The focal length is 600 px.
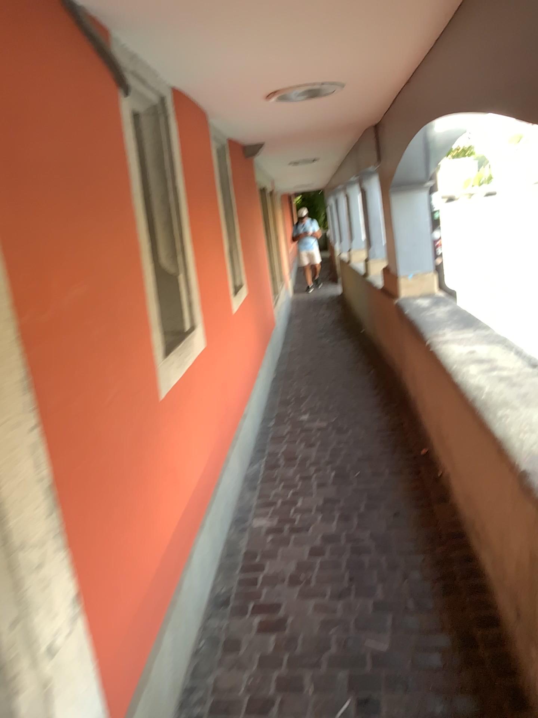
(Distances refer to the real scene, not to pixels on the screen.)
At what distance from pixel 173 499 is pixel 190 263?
1.13m

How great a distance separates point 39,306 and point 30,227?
167 mm

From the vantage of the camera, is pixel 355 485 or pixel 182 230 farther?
pixel 355 485

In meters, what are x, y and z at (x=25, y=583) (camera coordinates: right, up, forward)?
(-0.46, -0.43, 1.13)

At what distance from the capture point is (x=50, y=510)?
1247mm

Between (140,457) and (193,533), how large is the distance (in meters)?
0.64

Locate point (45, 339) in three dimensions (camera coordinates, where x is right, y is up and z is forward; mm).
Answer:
(-483, 38, 1286)

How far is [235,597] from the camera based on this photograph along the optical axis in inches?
92.3

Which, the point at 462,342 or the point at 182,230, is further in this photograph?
the point at 462,342

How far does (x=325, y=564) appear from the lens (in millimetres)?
2490

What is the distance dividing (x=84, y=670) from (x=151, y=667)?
441mm

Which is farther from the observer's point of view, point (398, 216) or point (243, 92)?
point (398, 216)

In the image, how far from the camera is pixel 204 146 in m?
3.25

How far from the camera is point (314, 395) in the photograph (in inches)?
190

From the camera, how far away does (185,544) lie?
7.22ft

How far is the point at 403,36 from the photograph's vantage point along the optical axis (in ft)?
6.98

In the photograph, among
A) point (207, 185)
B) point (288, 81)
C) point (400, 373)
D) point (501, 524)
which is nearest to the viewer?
point (501, 524)

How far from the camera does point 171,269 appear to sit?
2652 mm

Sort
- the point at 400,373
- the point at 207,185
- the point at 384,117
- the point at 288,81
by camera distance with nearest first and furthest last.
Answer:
the point at 288,81, the point at 207,185, the point at 384,117, the point at 400,373

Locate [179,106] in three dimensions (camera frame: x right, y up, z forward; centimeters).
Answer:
(-42, 115, 276)

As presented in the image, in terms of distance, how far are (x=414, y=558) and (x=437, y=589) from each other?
22cm

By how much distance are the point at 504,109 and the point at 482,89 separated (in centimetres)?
24

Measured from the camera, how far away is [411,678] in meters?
1.83
